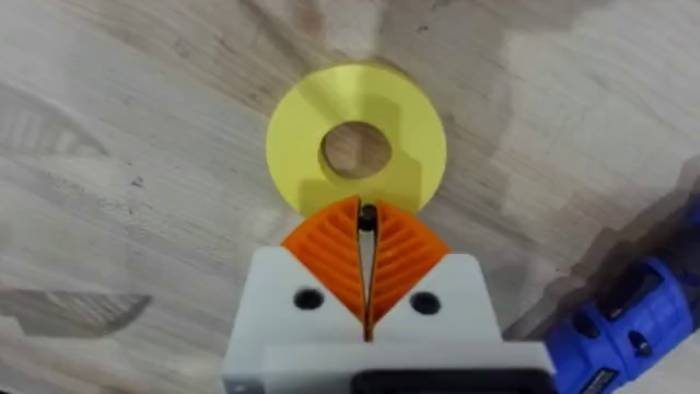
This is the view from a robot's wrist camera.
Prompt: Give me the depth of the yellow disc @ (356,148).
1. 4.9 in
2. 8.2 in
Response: 2.

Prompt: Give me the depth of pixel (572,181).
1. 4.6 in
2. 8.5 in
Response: 2.

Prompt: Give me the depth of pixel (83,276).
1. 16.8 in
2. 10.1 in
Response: 2.

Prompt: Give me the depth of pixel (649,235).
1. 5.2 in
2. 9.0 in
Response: 2.

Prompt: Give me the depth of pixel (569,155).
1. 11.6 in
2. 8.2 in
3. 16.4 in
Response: 2.

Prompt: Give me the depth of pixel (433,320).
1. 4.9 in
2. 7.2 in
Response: 1.

